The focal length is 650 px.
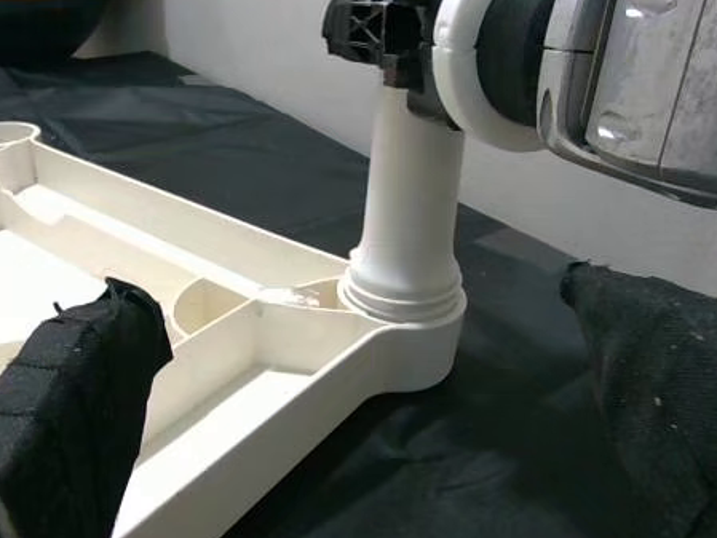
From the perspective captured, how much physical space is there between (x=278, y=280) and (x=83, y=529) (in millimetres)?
277

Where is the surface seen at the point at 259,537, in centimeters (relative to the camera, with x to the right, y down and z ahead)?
(-3.3, 8.9, 21.9)

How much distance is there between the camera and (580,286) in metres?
0.101

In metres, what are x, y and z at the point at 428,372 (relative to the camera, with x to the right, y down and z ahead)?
(0.030, 0.045, 0.287)

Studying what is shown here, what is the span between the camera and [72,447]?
6.8 centimetres

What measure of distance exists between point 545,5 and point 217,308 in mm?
209

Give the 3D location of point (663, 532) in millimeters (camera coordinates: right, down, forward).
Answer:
(36, 31, 80)

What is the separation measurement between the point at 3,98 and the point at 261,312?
506 millimetres

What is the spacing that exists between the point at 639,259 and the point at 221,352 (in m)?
0.248

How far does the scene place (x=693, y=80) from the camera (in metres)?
0.120

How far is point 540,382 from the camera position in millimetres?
294

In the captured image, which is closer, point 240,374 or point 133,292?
point 133,292

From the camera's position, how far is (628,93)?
134 millimetres

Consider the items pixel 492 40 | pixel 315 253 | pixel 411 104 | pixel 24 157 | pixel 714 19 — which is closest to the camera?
pixel 714 19

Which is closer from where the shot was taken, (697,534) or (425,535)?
(697,534)

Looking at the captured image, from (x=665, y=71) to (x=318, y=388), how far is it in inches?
6.27

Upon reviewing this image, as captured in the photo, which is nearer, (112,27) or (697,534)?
(697,534)

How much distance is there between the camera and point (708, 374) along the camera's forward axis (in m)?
0.074

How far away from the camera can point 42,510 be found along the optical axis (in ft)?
0.205

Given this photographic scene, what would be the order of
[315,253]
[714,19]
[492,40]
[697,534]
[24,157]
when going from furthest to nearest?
[24,157], [315,253], [492,40], [714,19], [697,534]

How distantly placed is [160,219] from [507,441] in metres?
0.241

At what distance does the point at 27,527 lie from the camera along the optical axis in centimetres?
6.0

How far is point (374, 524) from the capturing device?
0.226 meters
